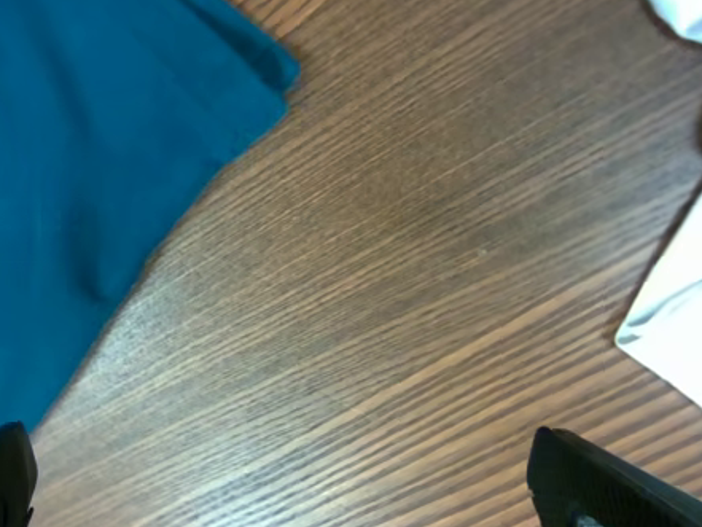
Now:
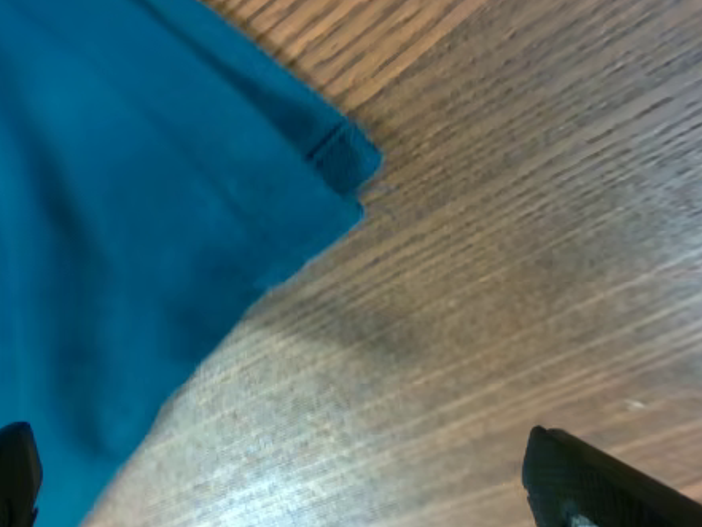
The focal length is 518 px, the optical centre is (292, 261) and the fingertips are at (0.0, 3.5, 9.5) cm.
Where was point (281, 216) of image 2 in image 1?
[232, 112]
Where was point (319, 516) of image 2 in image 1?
[263, 356]
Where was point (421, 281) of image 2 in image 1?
[331, 160]
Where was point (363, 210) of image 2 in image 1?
[289, 109]
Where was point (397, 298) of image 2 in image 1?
[315, 174]
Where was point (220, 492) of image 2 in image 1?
[186, 339]
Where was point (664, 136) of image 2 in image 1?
[484, 55]
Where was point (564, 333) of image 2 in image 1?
[431, 197]
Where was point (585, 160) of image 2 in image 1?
[437, 71]
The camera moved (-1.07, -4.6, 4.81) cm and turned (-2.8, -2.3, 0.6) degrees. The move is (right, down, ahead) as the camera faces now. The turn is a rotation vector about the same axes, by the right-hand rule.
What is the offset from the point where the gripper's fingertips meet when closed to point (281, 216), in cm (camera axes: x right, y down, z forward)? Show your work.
Same point in image 1: (232, 112)
Lens distortion: small
Without the rotation = (232, 112) rotated by (2.8, 2.3, -0.6) degrees = (251, 85)
Disparity in y = 85 - 216 = -131 px
Pixels from centre = 85 - 261 = -176 px
Depth = (focal length · move down - pixels from centre · move ahead) / disparity = (518 · (-4.6) - (-176) · 4.81) / (-131) = (-2382.8 - (-846.56)) / (-131) = -1536.24 / (-131) = 11.7 cm
Right of the camera = (x - centre x) · depth / focal length = (281 - 292) · 11.7 / 518 = -0.2 cm
Down from the camera = (y - centre y) · depth / focal length = (216 - 261) · 11.7 / 518 = -1.0 cm
Offset = (right, down, depth) - fingertips = (-0.2, -1.0, 11.7) - (0.0, 3.5, 9.5) = (-0.2, -4.5, 2.2) cm
Between the fingers? no
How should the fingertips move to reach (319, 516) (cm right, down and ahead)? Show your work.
Same point in image 1: (263, 356)
Lens distortion: small
Without the rotation = (263, 356) rotated by (2.8, 2.3, -0.6) degrees = (285, 330)
Disparity in y = 330 - 516 = -186 px
Pixels from centre = 330 - 261 = 69 px
Depth = (focal length · move down - pixels from centre · move ahead) / disparity = (518 · (-4.6) - 69 · 4.81) / (-186) = (-2382.8 - 331.89) / (-186) = -2714.69 / (-186) = 14.6 cm
Right of the camera = (x - centre x) · depth / focal length = (319 - 292) · 14.6 / 518 = 0.8 cm
Down from the camera = (y - centre y) · depth / focal length = (516 - 261) · 14.6 / 518 = 7.2 cm
Offset = (right, down, depth) - fingertips = (0.8, 7.2, 14.6) - (0.0, 3.5, 9.5) = (0.8, 3.7, 5.1) cm
Between the fingers? no
